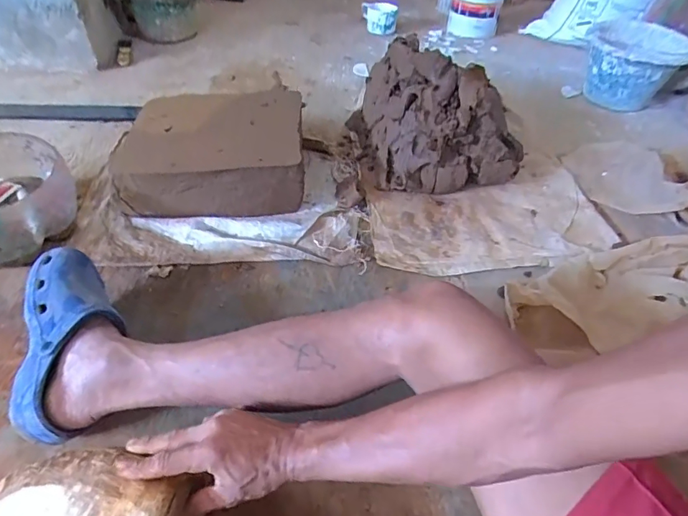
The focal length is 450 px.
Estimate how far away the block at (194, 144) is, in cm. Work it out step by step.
Endpoints: (109, 161), (302, 154)
Real size ≈ 37.3 cm
Size in the image = √((302 − 109)² + (161 − 154)²) = 193 px
Depth = focal length × real size / size in the image = 450 × 37.3 / 193 = 87.0 cm
